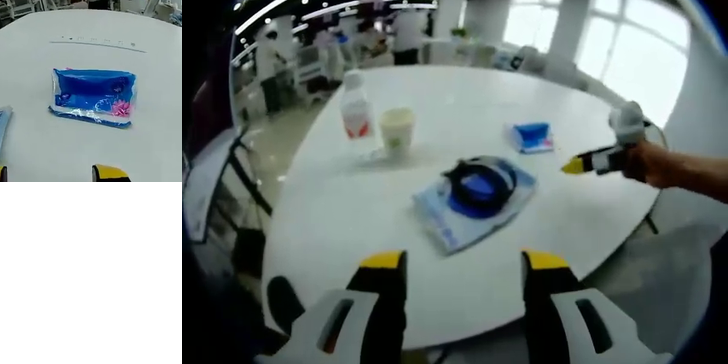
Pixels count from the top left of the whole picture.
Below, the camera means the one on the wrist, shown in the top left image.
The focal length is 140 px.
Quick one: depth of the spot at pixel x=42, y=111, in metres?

0.206

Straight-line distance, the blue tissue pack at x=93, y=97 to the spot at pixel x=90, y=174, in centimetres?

11.4

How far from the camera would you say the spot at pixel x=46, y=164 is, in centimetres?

14.5

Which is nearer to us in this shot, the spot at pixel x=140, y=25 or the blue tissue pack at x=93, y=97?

blue tissue pack at x=93, y=97

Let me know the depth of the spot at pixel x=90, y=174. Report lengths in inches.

5.6

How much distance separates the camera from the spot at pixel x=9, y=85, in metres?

0.252

